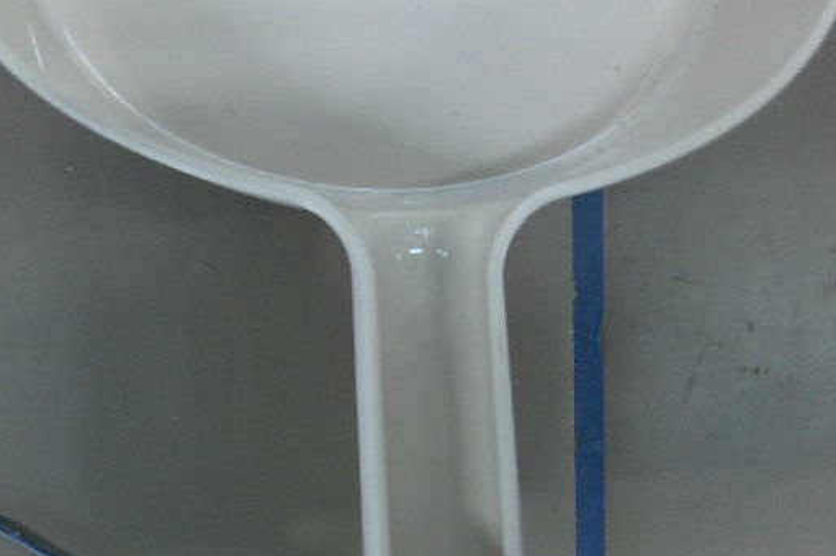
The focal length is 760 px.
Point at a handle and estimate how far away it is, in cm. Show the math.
Location: (434, 398)
Endpoints: (362, 482), (516, 479)
Size in the image = √((516 − 362)² + (482 − 479)²) = 154 px
Real size ≈ 2.8 cm
Depth = focal length × real size / size in the image = 760 × 2.8 / 154 = 13.8 cm
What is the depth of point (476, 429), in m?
0.143
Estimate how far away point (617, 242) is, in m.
0.246
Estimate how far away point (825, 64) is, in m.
0.241
